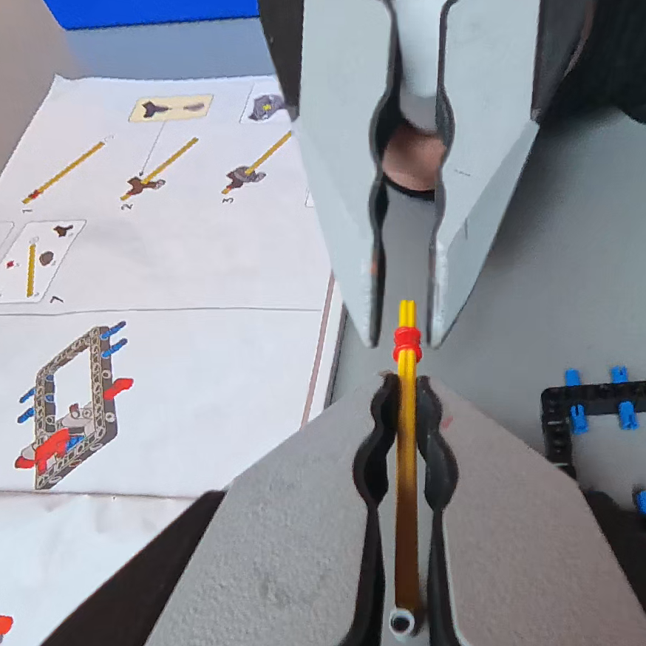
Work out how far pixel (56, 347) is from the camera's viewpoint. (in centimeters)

about 26.3 centimeters

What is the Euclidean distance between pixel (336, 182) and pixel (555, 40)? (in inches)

about 2.7 inches

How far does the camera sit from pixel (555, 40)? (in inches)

about 6.6 inches

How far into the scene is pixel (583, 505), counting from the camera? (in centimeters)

about 8.4 centimeters

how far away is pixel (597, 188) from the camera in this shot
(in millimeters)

about 267 millimeters

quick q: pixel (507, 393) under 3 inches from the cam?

no

